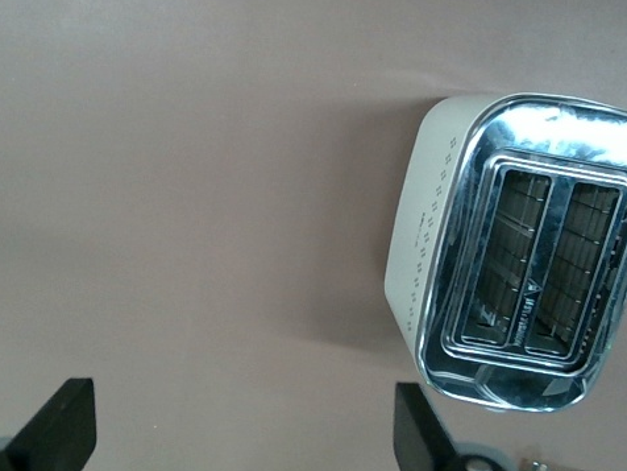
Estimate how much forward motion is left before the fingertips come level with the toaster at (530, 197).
23.1 centimetres
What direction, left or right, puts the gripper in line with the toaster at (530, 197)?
right
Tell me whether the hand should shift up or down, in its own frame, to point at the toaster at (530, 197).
up
